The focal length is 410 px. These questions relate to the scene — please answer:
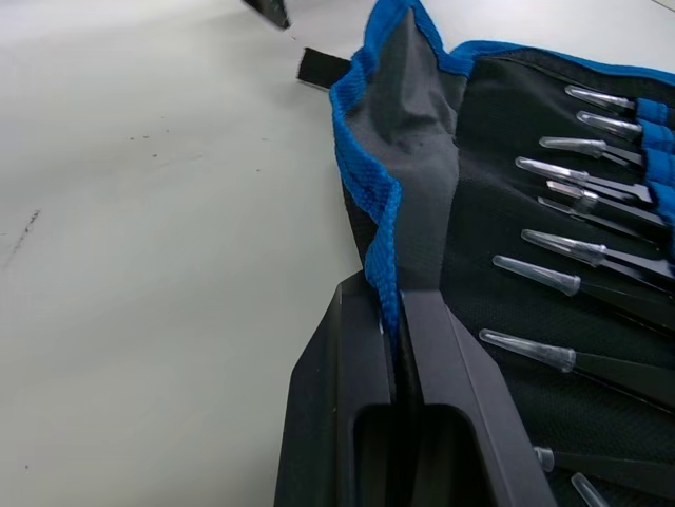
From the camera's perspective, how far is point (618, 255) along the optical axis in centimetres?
13.4

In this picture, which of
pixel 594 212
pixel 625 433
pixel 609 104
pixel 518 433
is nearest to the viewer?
pixel 518 433

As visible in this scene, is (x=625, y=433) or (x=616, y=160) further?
(x=616, y=160)

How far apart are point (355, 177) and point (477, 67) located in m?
0.110

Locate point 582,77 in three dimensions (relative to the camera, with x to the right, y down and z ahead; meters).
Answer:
(0.120, -0.085, 0.200)

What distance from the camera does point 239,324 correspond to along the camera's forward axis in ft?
0.363

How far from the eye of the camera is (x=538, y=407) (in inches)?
4.01

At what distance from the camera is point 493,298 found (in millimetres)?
119

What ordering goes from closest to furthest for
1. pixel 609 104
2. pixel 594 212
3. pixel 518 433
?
pixel 518 433 < pixel 594 212 < pixel 609 104

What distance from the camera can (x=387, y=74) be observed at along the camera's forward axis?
16.0 cm

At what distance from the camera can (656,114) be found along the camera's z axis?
0.187 m

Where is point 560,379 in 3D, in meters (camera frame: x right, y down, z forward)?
(0.058, 0.033, 0.106)

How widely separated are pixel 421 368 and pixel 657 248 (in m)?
0.125

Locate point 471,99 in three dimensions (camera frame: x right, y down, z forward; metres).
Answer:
(0.059, -0.066, 0.179)

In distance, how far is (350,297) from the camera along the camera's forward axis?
0.075 meters

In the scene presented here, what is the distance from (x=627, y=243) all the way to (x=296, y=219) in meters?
0.111

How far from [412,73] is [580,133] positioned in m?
0.076

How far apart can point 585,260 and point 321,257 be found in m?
0.084

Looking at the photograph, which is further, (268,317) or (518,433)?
(268,317)

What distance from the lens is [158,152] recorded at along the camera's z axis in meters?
0.147

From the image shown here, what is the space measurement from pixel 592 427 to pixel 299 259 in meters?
0.087

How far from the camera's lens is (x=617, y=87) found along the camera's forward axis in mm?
198

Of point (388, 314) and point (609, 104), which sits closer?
point (388, 314)
